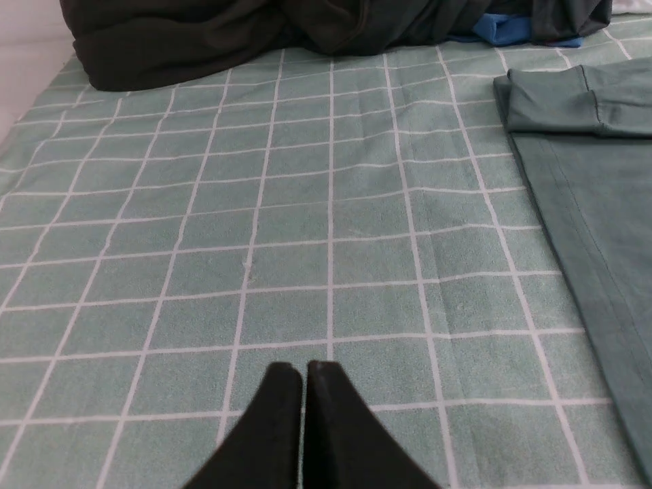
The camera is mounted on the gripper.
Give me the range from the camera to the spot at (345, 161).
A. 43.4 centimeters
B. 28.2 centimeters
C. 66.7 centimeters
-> A
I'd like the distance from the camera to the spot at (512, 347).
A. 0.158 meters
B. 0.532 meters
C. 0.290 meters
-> C
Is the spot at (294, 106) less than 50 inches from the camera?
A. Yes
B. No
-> A
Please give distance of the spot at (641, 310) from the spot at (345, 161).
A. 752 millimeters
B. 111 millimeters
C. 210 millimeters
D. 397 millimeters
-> C
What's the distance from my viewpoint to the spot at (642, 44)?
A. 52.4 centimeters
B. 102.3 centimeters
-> A
